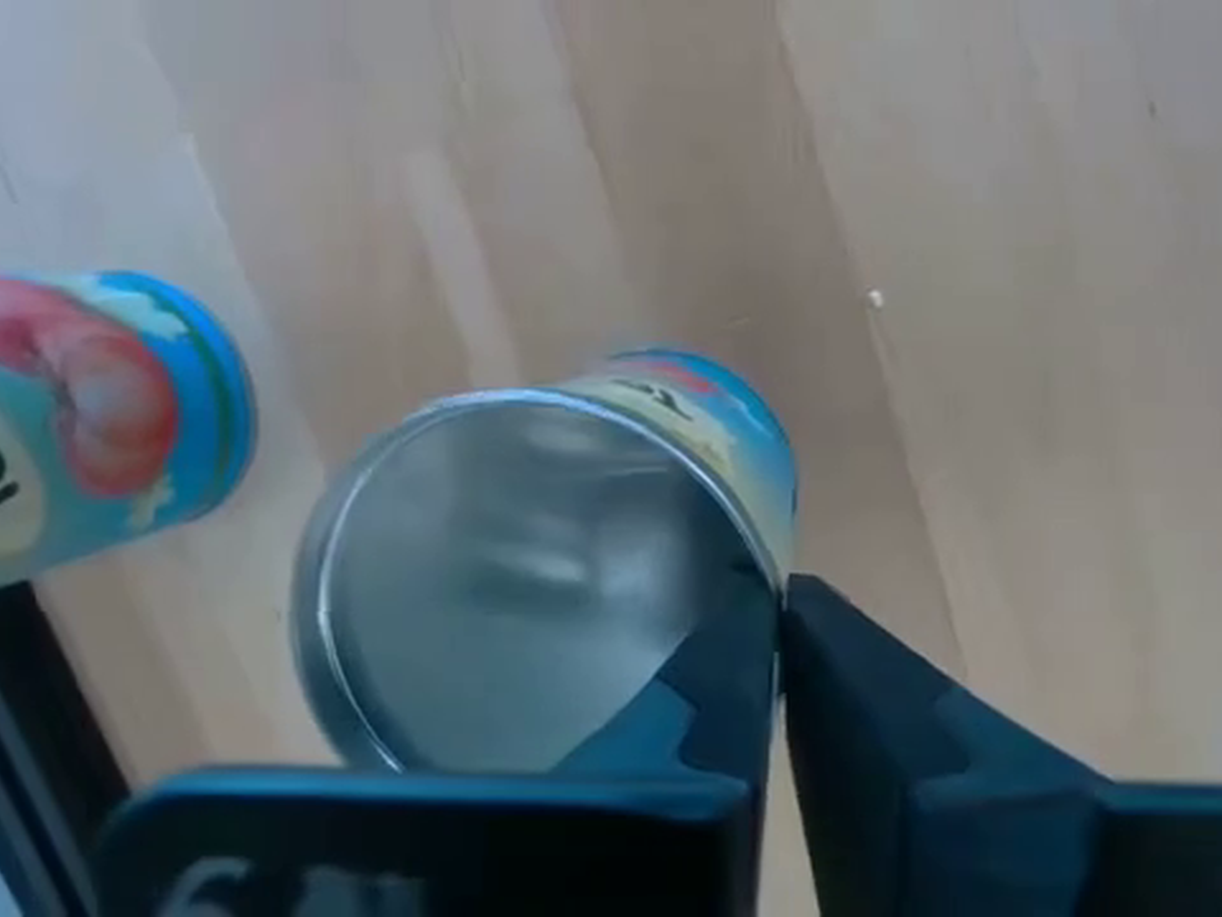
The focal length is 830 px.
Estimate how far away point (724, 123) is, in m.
0.17
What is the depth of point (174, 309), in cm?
19.0
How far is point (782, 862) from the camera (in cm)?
22.0
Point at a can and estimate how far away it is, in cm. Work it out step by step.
Position in the image: (62, 393)
Opposite edges: (63, 276), (63, 561)
Span in pixels = 561 - 276 = 285 px
Actual span ≈ 5.9 cm
Distance = focal length * actual span / span in pixels = 830 * 5.9 / 285 = 17.2 cm
